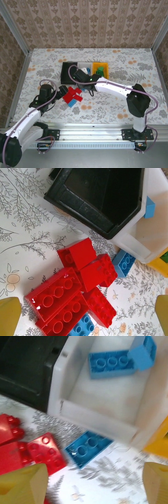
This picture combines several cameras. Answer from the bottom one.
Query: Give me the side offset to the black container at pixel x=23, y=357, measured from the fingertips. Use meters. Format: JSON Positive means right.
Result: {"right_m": -0.10}
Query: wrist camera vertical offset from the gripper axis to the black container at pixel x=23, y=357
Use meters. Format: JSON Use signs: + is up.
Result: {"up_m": 0.04}
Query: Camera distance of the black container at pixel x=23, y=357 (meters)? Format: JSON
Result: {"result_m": 0.23}
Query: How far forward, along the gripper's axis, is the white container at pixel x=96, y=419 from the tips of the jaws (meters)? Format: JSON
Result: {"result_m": 0.09}
